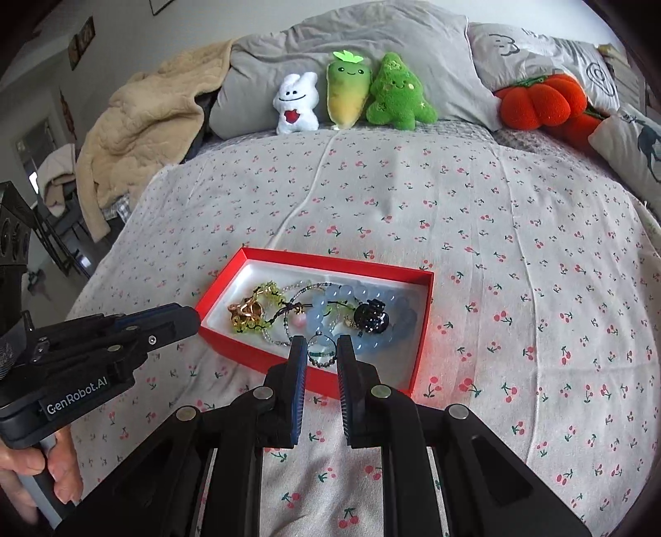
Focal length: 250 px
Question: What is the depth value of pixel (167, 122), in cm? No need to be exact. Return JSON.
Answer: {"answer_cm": 67}

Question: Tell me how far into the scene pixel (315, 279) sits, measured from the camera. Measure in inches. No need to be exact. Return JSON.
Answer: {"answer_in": 9}

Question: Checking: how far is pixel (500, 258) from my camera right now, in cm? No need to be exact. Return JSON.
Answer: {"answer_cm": 23}

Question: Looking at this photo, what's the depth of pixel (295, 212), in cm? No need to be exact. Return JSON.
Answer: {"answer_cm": 34}

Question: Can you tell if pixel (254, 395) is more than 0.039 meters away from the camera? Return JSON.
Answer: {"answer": true}

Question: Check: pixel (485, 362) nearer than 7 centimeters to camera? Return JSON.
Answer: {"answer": false}

